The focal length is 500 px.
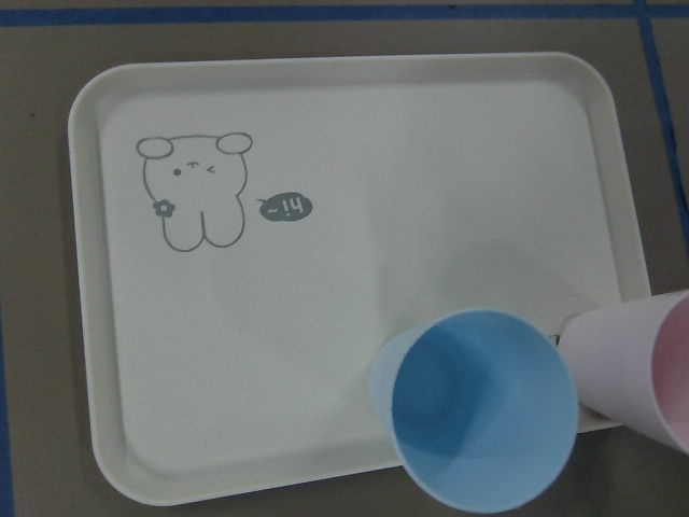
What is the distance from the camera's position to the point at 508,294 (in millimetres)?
288

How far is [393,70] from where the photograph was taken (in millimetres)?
288

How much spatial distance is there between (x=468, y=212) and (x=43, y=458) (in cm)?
25.4

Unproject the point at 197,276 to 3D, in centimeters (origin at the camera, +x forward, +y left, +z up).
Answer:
(26.1, 7.7, -0.8)

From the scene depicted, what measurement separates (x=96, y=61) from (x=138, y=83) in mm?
29

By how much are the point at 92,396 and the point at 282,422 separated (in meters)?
0.092

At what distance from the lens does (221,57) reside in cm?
27.9

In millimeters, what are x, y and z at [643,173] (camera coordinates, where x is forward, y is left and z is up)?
(315, -188, 55)

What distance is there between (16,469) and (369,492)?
173 mm

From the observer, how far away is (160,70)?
26.1 centimetres

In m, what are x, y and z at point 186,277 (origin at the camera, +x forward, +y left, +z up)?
(0.260, 0.082, -0.008)

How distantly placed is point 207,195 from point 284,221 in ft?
0.141

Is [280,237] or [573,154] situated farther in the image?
[573,154]

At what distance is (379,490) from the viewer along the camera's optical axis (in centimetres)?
26.3

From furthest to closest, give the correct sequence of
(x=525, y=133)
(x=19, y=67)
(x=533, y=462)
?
1. (x=525, y=133)
2. (x=19, y=67)
3. (x=533, y=462)

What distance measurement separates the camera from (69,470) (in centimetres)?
24.1

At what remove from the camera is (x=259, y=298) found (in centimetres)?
26.4

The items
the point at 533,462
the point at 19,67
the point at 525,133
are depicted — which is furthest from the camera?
the point at 525,133

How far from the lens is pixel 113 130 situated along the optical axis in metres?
0.262

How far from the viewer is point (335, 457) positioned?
260mm

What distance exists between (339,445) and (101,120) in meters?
0.210

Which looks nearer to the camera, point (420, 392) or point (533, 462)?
point (533, 462)

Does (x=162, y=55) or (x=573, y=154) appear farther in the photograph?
(x=573, y=154)
